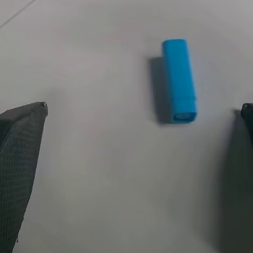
Q1. Figure out the length of the cap @ <178, 79>. Report lengths in metres. Leave out the unit.
A1. 0.032

Q2. depth from camera for the cap @ <178, 79>
Report lengths in metres. Leave out the unit.
A2. 0.100

